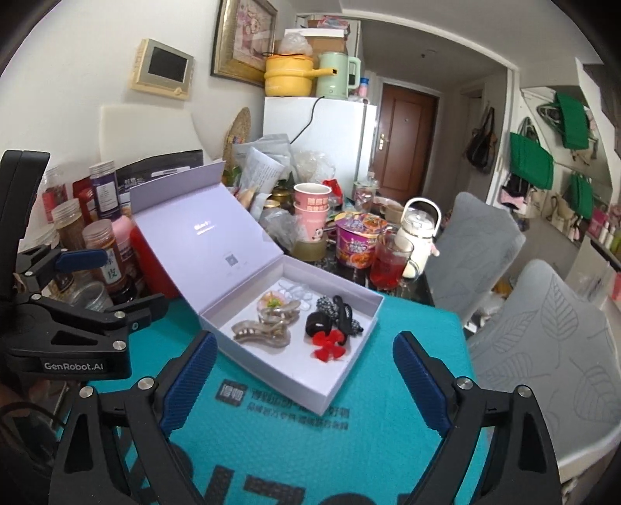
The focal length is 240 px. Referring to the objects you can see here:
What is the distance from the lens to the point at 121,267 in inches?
12.85

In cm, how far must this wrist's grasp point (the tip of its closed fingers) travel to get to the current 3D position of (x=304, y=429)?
21.3

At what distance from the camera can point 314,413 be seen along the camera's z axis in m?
0.274

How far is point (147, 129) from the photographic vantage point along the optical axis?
1.470 feet

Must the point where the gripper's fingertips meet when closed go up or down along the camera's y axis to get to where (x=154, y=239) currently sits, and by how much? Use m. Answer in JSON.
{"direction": "up", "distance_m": 0.079}

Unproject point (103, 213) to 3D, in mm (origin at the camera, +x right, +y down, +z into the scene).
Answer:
(-383, -97, 324)

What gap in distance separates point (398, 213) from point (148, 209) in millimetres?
746

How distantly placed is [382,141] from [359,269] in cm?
353.7

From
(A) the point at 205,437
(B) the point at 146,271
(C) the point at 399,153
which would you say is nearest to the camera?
(A) the point at 205,437

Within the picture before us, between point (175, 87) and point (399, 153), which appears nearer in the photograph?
point (175, 87)

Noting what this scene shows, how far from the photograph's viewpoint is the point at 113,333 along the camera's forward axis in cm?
9.0

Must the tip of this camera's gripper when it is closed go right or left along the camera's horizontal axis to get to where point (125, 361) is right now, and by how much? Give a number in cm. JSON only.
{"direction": "left", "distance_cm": 8.6}

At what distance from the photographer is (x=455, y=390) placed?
0.212ft

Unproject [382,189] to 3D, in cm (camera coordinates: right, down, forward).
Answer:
(128.2, -124.9, 369.9)

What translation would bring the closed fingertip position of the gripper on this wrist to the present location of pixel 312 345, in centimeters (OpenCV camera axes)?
(1.0, 9.3, 24.2)

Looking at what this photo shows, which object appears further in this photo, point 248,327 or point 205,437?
point 248,327

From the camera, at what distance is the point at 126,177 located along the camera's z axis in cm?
37.1

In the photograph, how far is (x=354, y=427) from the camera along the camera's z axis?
0.257 metres

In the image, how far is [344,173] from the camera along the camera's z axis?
101.2 cm

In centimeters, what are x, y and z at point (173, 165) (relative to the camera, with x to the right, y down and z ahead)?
(-27.3, -20.6, 41.1)

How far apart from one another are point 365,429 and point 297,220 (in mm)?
426

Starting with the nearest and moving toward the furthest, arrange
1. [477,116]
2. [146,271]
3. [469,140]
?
[146,271] → [477,116] → [469,140]

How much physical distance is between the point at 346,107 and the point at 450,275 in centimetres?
79.2

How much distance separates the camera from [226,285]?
37.8cm

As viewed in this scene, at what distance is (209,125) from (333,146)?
528 mm

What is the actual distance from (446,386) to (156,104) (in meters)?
0.764
